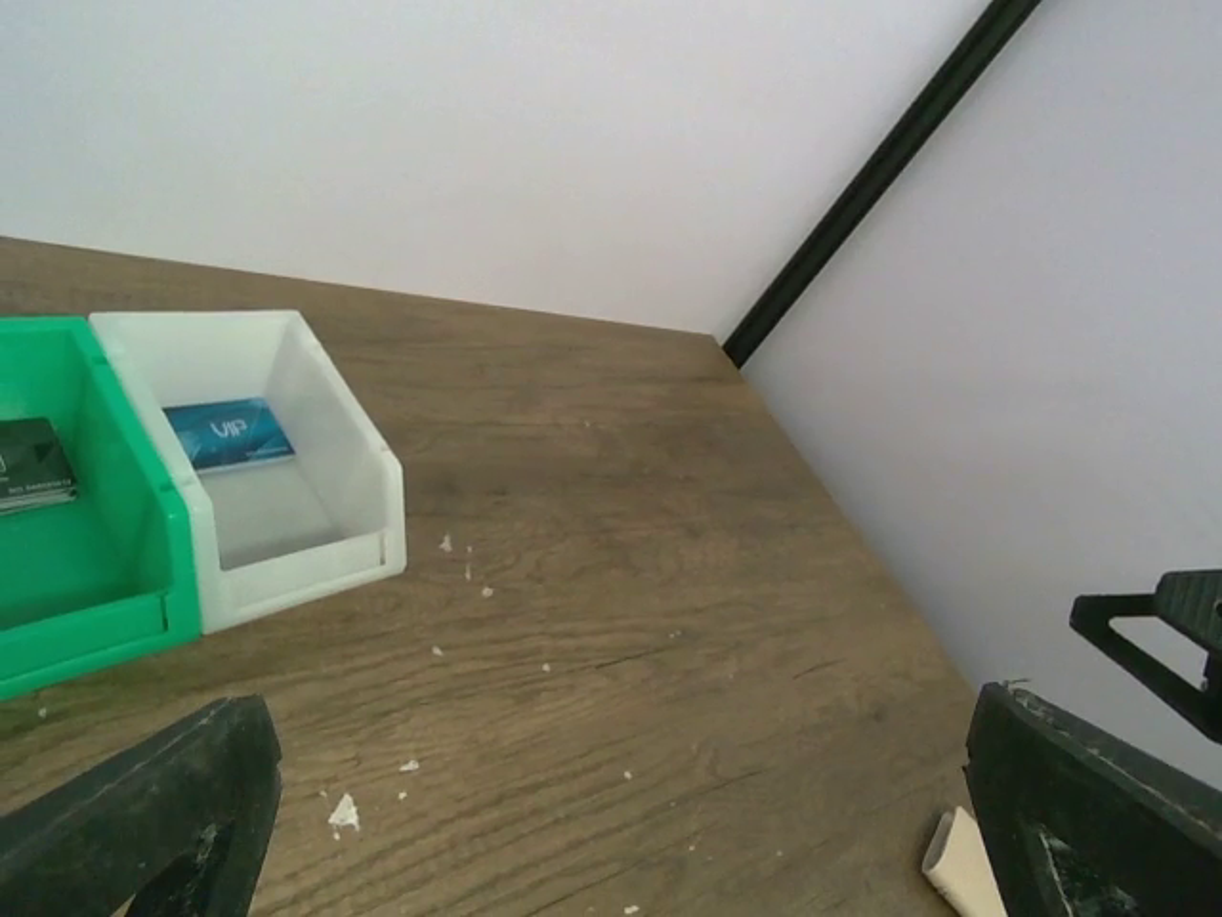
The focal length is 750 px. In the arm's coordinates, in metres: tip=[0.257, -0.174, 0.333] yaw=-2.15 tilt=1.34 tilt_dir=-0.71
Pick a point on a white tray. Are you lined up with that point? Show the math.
White tray: at (304, 554)
Spot straight below the gripper: below the image
Error right in the image ≈ -0.047 m
Error up in the image ≈ 0.231 m
Image right, in the arm's axes = (cos(yaw), sin(yaw)) = (cos(-2.15), sin(-2.15)) = (-0.547, -0.837)
Image up, in the arm's axes = (-sin(yaw), cos(yaw)) = (0.837, -0.547)
Move = error right × image right + error up × image up = -0.047 × (-0.547, -0.837) + 0.231 × (0.837, -0.547) = (0.219, -0.087) m
Target = tip + move = (0.257, -0.174) + (0.219, -0.087) = (0.476, -0.261) m
Length of the move = √(0.219² + (-0.087)²) = 0.236 m
Lined up (within 0.02 m)? 0.236 ≥ 0.02, so no
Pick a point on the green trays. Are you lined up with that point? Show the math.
Green trays: at (94, 612)
Spot straight below the gripper: below the image
Error right in the image ≈ -0.120 m
Error up in the image ≈ 0.162 m
Image right, in the arm's axes = (cos(yaw), sin(yaw)) = (cos(-2.15), sin(-2.15)) = (-0.547, -0.837)
Image up, in the arm's axes = (-sin(yaw), cos(yaw)) = (0.837, -0.547)
Move = error right × image right + error up × image up = -0.120 × (-0.547, -0.837) + 0.162 × (0.837, -0.547) = (0.201, 0.012) m
Target = tip + move = (0.257, -0.174) + (0.201, 0.012) = (0.458, -0.162) m
Length of the move = √(0.201² + 0.012²) = 0.201 m
Lined up (within 0.02 m)? 0.201 ≥ 0.02, so no
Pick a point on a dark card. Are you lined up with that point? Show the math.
Dark card: at (29, 467)
Spot straight below the gripper: below the image
Error right in the image ≈ -0.195 m
Error up in the image ≈ 0.255 m
Image right, in the arm's axes = (cos(yaw), sin(yaw)) = (cos(-2.15), sin(-2.15)) = (-0.547, -0.837)
Image up, in the arm's axes = (-sin(yaw), cos(yaw)) = (0.837, -0.547)
Move = error right × image right + error up × image up = -0.195 × (-0.547, -0.837) + 0.255 × (0.837, -0.547) = (0.320, 0.024) m
Target = tip + move = (0.257, -0.174) + (0.320, 0.024) = (0.577, -0.150) m
Length of the move = √(0.320² + 0.024²) = 0.321 m
Lined up (within 0.02 m)? 0.321 ≥ 0.02, so no
